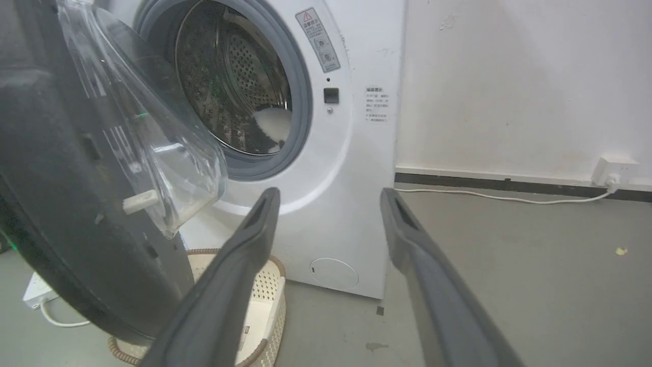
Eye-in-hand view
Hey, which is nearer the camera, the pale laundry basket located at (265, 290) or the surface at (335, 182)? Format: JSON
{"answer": "surface at (335, 182)"}
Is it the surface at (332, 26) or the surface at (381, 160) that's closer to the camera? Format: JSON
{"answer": "surface at (332, 26)"}
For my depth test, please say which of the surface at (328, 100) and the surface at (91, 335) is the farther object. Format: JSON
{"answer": "surface at (91, 335)"}
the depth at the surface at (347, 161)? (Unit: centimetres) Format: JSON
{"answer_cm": 39.2}
